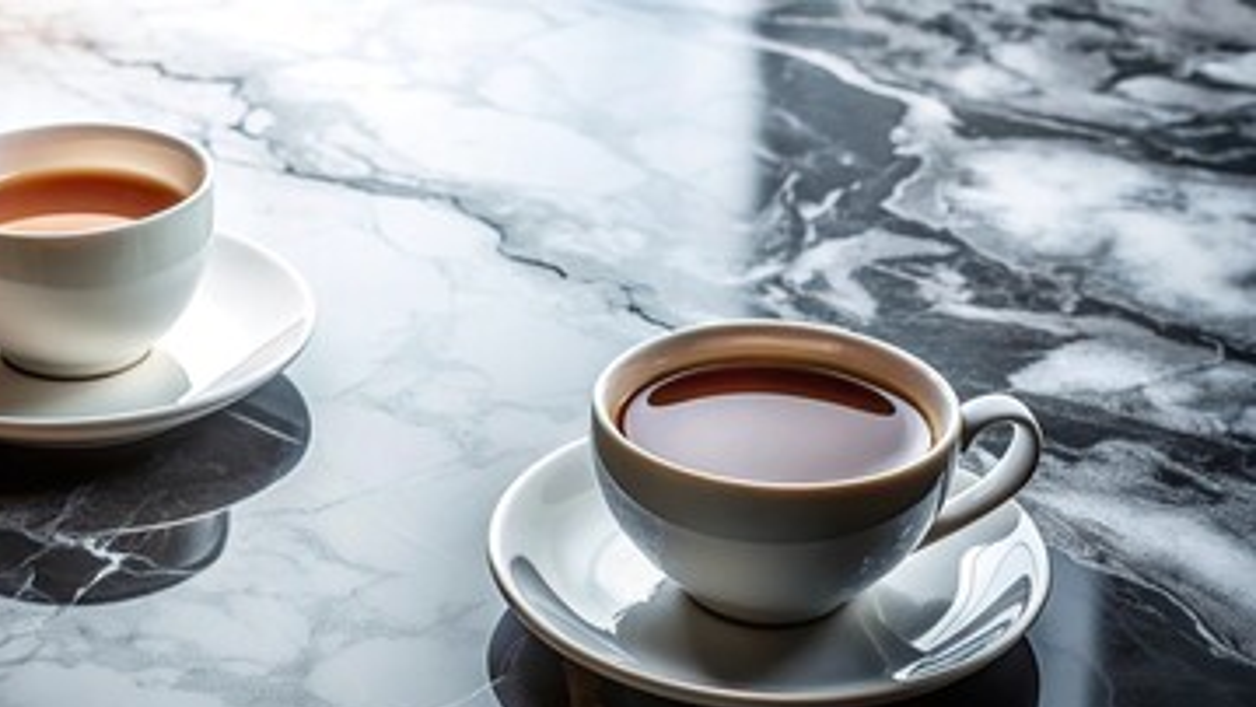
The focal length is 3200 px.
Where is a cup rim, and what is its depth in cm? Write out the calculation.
Position in the image: (760, 488)
Opposite edges: (593, 393), (960, 421)
Apparent size = √((960 - 593)² + (421 - 393)²) = 368 px
Real size ≈ 9.7 cm
Distance = focal length × real size / apparent size = 3200 × 9.7 / 368 = 84.3 cm
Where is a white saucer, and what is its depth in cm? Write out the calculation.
Position in the image: (743, 659)
Opposite edges: (498, 582), (1023, 631)
Apparent size = √((1023 - 498)² + (631 - 582)²) = 527 px
Real size ≈ 14.2 cm
Distance = focal length × real size / apparent size = 3200 × 14.2 / 527 = 86.2 cm
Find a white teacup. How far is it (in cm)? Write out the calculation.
Position in the image: (795, 516)
Opposite edges: (600, 481), (1033, 467)
Apparent size = √((1033 - 600)² + (481 - 467)²) = 433 px
Real size ≈ 11.3 cm
Distance = focal length × real size / apparent size = 3200 × 11.3 / 433 = 83.5 cm
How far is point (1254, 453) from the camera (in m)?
0.971
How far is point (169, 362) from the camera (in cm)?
101.7
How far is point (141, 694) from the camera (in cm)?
86.9
